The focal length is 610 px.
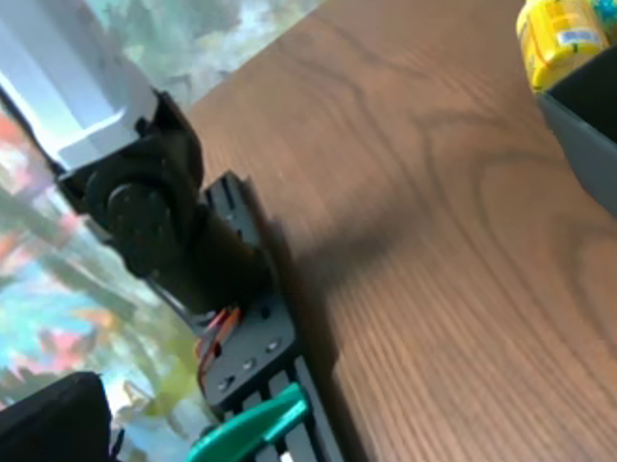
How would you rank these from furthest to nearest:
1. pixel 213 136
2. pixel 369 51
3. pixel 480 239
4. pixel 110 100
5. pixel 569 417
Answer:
pixel 213 136
pixel 369 51
pixel 480 239
pixel 110 100
pixel 569 417

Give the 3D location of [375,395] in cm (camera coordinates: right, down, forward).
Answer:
(3.8, 9.1, 34.4)

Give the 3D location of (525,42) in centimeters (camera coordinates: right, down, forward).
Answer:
(15.3, -13.3, 40.7)

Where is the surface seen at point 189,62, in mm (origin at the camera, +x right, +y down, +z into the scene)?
(-218, -315, 1166)

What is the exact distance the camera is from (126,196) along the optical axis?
14.15 inches

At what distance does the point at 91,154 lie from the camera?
0.350m

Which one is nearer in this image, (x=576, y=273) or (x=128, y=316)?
(x=576, y=273)

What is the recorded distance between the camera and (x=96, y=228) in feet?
1.227

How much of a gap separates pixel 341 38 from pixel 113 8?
0.520m

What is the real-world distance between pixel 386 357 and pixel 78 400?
28.0 centimetres

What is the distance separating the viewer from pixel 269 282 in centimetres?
43.6

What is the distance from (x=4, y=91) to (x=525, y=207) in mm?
296

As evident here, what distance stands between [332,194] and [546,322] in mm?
252

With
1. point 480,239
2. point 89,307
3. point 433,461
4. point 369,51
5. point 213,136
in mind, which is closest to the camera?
point 433,461

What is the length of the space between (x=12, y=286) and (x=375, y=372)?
113.5 centimetres

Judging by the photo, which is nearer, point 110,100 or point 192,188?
point 110,100

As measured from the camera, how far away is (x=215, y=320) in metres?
0.432

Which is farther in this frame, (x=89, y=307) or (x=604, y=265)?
(x=89, y=307)

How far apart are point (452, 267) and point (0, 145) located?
1029 millimetres

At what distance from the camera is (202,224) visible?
1.334ft

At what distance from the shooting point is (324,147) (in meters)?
0.586

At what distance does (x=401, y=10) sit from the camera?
0.704 meters

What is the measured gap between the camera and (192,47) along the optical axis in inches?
45.47
